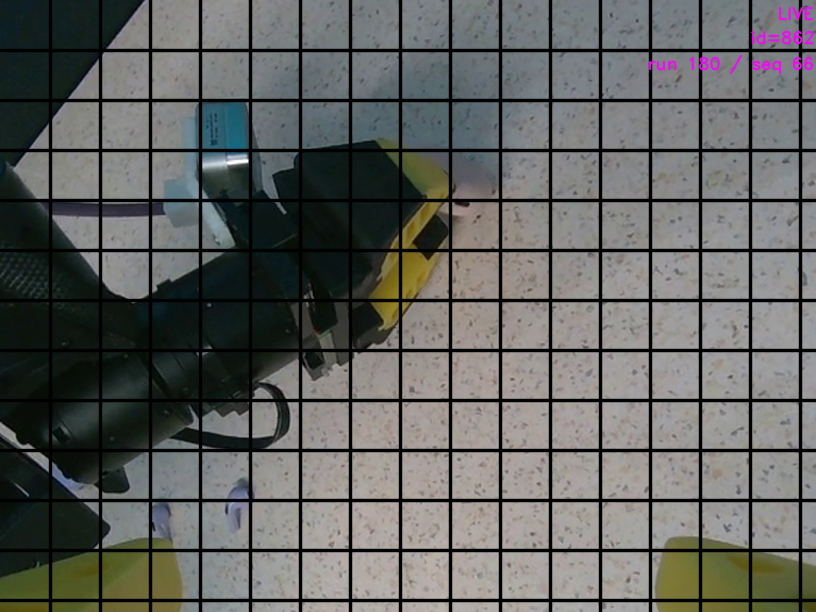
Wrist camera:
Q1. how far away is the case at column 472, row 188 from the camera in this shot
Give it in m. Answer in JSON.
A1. {"result_m": 0.293}

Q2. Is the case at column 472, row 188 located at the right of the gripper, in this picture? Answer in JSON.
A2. {"result": true}

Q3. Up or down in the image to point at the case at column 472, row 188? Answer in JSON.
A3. {"result": "up"}

